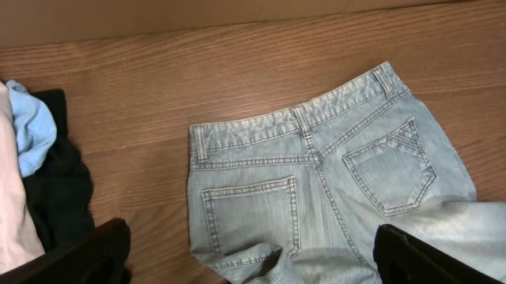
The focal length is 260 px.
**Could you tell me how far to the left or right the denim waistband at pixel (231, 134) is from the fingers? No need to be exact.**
Left 3 centimeters

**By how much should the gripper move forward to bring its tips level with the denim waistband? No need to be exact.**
About 28 centimeters

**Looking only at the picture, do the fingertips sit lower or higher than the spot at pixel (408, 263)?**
Higher

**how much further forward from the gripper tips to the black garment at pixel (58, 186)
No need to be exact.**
About 19 centimeters

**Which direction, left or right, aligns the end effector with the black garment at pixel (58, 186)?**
Left

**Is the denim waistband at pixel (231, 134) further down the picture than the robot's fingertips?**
No

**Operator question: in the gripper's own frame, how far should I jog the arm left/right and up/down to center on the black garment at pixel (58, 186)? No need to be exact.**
Left 24 centimeters; down 12 centimeters

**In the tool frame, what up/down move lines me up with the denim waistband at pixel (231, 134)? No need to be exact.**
Down 8 centimeters

